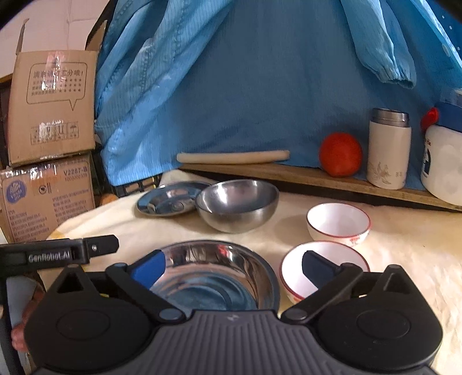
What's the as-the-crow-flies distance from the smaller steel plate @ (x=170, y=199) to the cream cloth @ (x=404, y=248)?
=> 425 millimetres
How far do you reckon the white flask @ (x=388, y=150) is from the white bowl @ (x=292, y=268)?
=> 201 millimetres
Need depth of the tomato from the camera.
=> 281 millimetres
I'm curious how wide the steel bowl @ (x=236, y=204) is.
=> 111 millimetres
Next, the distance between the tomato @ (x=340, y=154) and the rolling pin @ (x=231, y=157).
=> 202 millimetres
